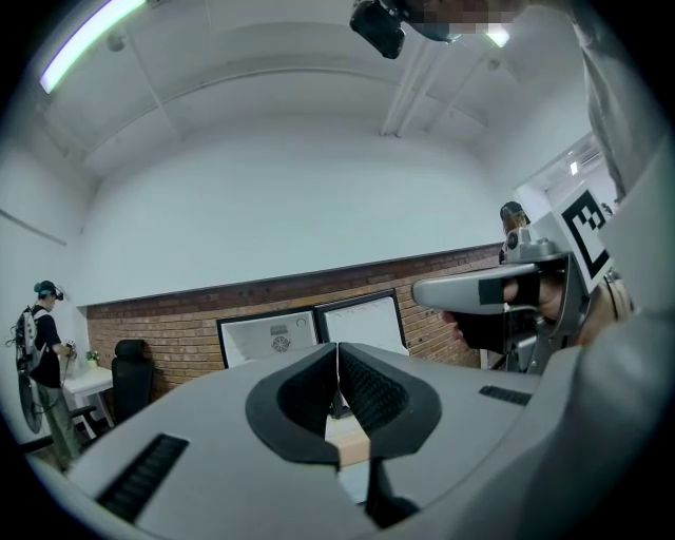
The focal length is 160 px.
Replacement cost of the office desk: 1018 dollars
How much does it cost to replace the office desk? 1018 dollars
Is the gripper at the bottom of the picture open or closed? The gripper is closed, with its tips together.
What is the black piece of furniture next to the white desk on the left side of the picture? It is a black office chair.
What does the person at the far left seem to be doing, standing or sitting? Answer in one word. Standing
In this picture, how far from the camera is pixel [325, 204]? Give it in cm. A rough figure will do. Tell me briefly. That's 103 centimetres.
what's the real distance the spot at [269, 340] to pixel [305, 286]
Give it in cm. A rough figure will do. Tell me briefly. About 41 centimetres, straight-line.
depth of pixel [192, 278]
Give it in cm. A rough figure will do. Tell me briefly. 79 centimetres, roughly.
